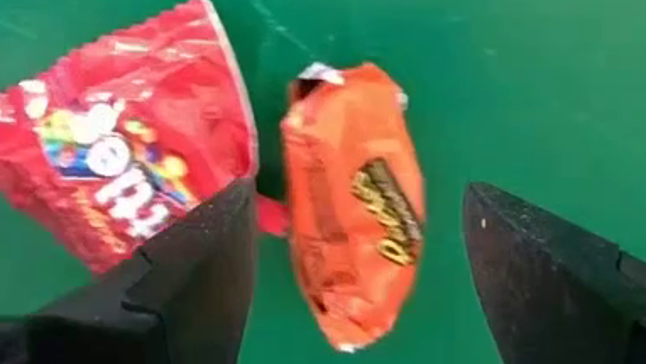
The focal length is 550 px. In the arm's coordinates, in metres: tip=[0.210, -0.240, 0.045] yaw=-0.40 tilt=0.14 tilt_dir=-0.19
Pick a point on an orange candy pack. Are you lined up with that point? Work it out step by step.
Orange candy pack: at (354, 180)
Spot straight below the gripper: (343, 160)
Gap right in the picture ≈ 0.003 m
Gap up in the picture ≈ -0.005 m
Picture right, in the arm's axes = (cos(yaw), sin(yaw)) = (cos(-0.40), sin(-0.40)) = (0.921, -0.389)
Picture up, in the arm's axes = (-sin(yaw), cos(yaw)) = (0.389, 0.921)
Move = gap right × picture right + gap up × picture up = 0.003 × (0.921, -0.389) + (-0.005) × (0.389, 0.921) = (0.001, -0.006) m
New position = tip + move = (0.210, -0.240) + (0.001, -0.006) = (0.211, -0.246) m
Length of the move = √(0.001² + (-0.006)²) = 0.006 m
Lined up (within 0.02 m)? 0.006 < 0.02, so yes
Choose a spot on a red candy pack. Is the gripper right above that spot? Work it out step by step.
Red candy pack: at (110, 143)
Spot straight below the gripper: (343, 160)
Gap right in the picture ≈ -0.055 m
Gap up in the picture ≈ 0.003 m
Picture right, in the arm's axes = (cos(yaw), sin(yaw)) = (cos(-0.40), sin(-0.40)) = (0.921, -0.389)
Picture up, in the arm's axes = (-sin(yaw), cos(yaw)) = (0.389, 0.921)
Move = gap right × picture right + gap up × picture up = -0.055 × (0.921, -0.389) + 0.003 × (0.389, 0.921) = (-0.049, 0.024) m
New position = tip + move = (0.210, -0.240) + (-0.049, 0.024) = (0.161, -0.216) m
Length of the move = √((-0.049)² + 0.024²) = 0.055 m
Lined up (within 0.02 m)? 0.055 ≥ 0.02, so no
